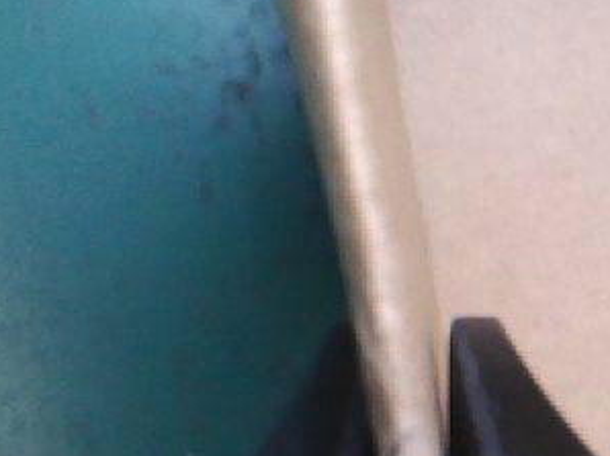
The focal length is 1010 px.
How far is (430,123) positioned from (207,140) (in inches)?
1.73

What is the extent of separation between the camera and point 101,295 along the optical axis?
0.202m

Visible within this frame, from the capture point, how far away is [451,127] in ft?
0.604

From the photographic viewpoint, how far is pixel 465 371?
0.102m

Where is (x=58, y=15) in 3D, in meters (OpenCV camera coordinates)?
(-0.046, -0.041, 0.195)

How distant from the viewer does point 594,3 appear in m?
0.181

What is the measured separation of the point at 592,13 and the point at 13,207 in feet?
0.378

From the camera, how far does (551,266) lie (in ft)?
0.598

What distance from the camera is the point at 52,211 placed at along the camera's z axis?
20.0cm

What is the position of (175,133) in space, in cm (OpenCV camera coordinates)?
(-2.5, -1.8, 19.8)

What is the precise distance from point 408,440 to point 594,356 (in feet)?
0.326

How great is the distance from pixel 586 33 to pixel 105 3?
9.1 cm

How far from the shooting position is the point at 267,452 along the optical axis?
91mm

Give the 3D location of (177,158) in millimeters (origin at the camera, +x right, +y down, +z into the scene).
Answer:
(-24, -14, 198)

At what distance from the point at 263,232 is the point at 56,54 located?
52 mm

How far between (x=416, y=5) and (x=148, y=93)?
0.054 metres

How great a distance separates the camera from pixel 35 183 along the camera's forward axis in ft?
0.653

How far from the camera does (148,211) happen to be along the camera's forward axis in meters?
0.199
